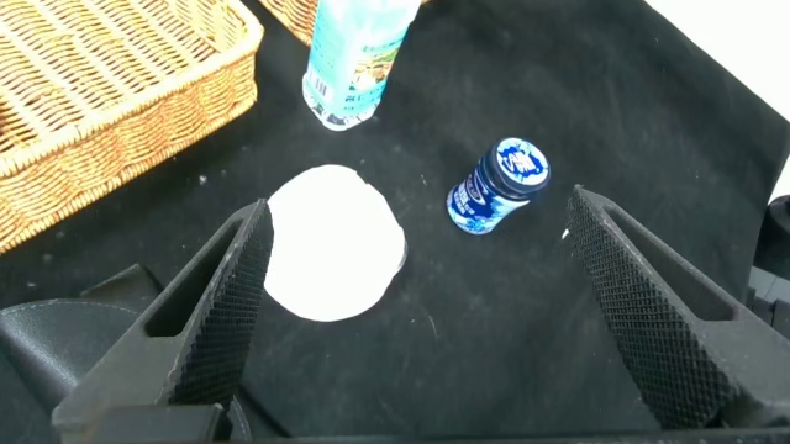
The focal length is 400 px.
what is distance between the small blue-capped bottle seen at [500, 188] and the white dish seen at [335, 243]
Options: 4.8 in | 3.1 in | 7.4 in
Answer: 4.8 in
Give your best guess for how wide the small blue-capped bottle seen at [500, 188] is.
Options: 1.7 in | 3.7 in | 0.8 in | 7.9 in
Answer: 1.7 in
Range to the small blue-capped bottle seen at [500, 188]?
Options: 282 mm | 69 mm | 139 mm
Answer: 282 mm
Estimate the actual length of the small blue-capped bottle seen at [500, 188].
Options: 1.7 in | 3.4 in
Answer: 3.4 in
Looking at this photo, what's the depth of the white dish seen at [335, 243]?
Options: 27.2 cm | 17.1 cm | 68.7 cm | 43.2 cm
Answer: 27.2 cm
